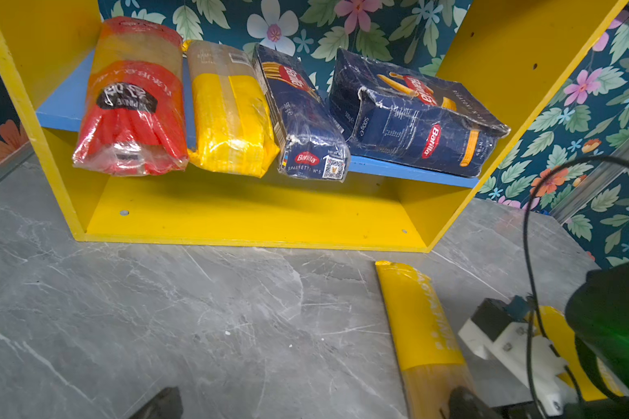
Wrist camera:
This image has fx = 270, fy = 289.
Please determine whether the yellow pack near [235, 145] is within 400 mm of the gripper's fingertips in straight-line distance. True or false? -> true
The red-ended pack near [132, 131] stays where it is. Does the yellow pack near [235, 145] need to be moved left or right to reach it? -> left
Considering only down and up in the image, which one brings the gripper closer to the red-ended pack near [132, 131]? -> up
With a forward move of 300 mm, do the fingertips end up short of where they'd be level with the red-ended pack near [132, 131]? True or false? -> false
